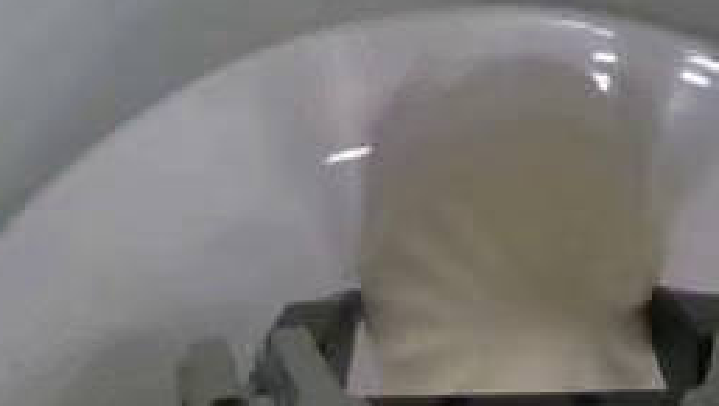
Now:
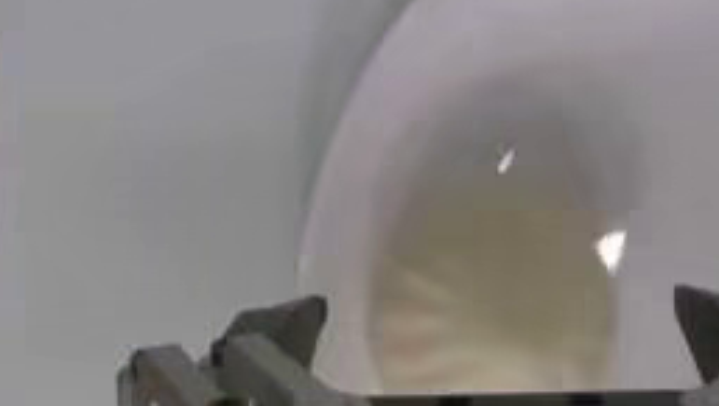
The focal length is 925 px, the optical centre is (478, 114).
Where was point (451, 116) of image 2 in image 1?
[64, 381]
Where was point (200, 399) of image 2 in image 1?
on the gripper
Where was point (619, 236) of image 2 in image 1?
out of view
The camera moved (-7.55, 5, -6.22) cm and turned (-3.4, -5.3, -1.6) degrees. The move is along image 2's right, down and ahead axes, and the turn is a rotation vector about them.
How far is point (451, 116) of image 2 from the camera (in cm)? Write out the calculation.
Same point in image 1: (64, 381)
Lens distortion: small
With the camera's turn undone = (64, 381) rotated by (3.4, 5.3, 1.6) degrees = (162, 304)
Shift in x = 162 - 451 = -289 px
Pixels from centre = 162 - 478 = -316 px
Depth = (focal length * move right - pixels from centre * move ahead) / shift = (925 * (-7.55) - (-316) * (-6.22)) / (-289) = (-6983.75 - 1965.52) / (-289) = -8949.27 / (-289) = 31.0 cm
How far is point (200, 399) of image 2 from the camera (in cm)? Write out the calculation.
Same point in image 1: it moves with the camera, so can't triangulate
Depth by eye ~ 15.8 cm
